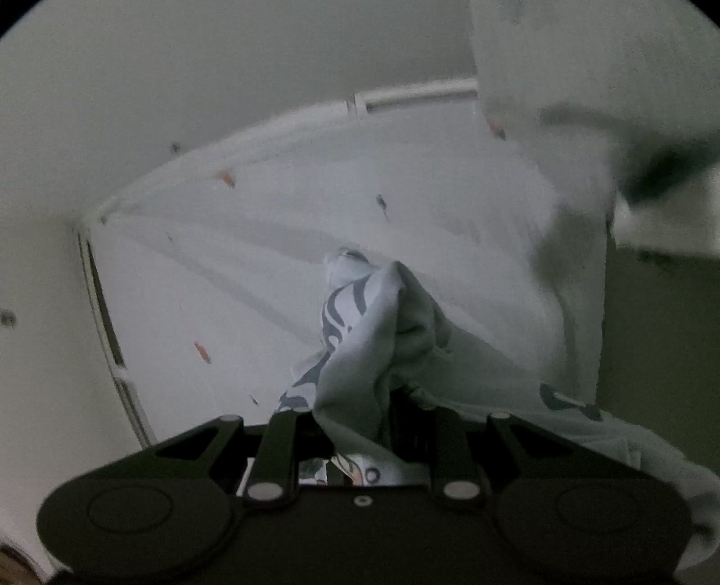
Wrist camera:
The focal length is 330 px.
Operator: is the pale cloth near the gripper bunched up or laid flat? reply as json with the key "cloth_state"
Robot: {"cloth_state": "bunched up"}
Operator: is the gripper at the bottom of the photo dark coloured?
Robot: yes, it's dark
Operator: Distance of the spot at 419,97 from the lens? No need to be exact.
Robot: Seen from the camera, the spot at 419,97 lies at a depth of 0.48 metres.
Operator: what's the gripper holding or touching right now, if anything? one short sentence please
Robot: it's at a bunched-up piece of pale fabric with dark markings on it.
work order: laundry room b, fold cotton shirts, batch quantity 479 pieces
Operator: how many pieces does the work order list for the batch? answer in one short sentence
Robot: the work order lists 479 pieces.
Operator: If you measured straight from the spot at 419,97 to point 274,444 with a ruler, what would you get? No need to be exact.
Robot: distance from the spot at 419,97 to point 274,444 is roughly 0.57 metres
